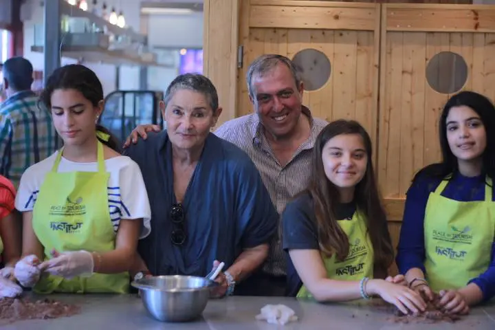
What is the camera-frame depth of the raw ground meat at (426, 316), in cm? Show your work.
Edges: (370, 305), (462, 316)
Physical span parallel to the image plane ≈ 24.6 cm
Apparent span = sqrt((462 - 370)^2 + (316 - 305)^2) = 93 px
Focal length ≈ 660 px
Depth = focal length * physical span / apparent span = 660 * 24.6 / 93 = 174.6 cm
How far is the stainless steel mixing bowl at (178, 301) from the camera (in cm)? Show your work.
Edges: (131, 283), (215, 283)
Physical span parallel to the image plane ≈ 21.3 cm
Apparent span = 215 - 131 = 84 px
Depth = focal length * physical span / apparent span = 660 * 21.3 / 84 = 167.4 cm
